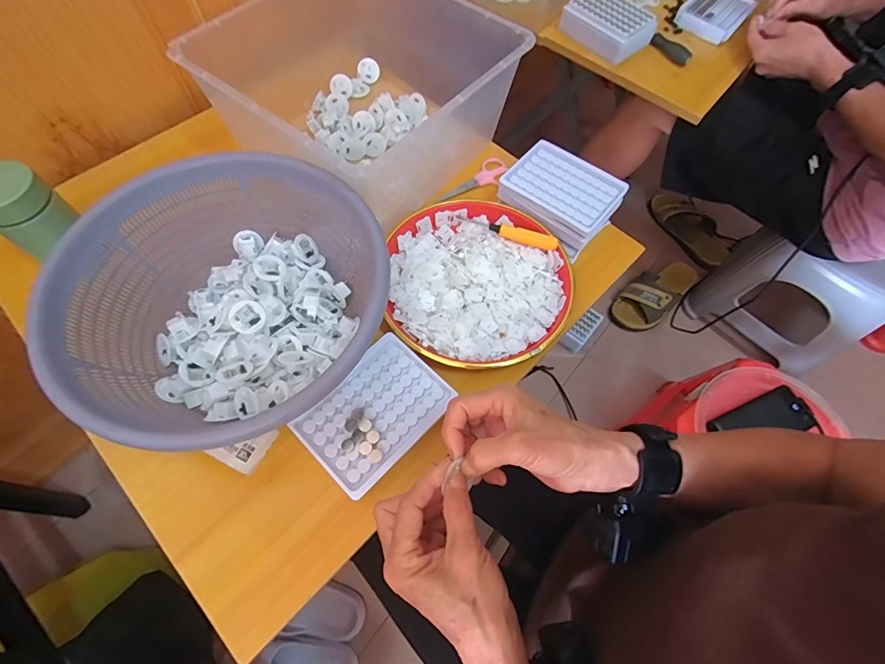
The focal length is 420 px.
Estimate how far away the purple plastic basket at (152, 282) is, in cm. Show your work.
Edges: (29, 301), (387, 301)
Real span ~ 34.4 cm
Span in pixels = 387 - 29 = 358 px
Distance = focal length * real span / span in pixels = 420 * 34.4 / 358 = 40.4 cm
